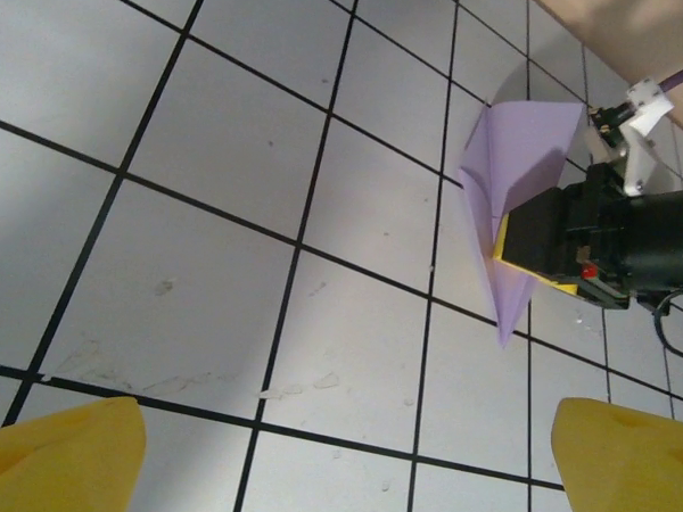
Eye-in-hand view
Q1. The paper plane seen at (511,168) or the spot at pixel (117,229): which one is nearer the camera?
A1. The spot at pixel (117,229).

